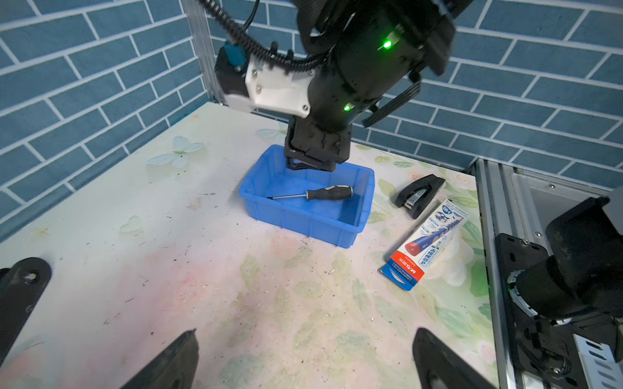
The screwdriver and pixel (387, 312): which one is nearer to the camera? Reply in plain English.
Closer: pixel (387, 312)
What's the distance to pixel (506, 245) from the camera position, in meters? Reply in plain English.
Close to 0.355 metres.
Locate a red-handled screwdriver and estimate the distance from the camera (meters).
This image doesn't seem to have a red-handled screwdriver in it.
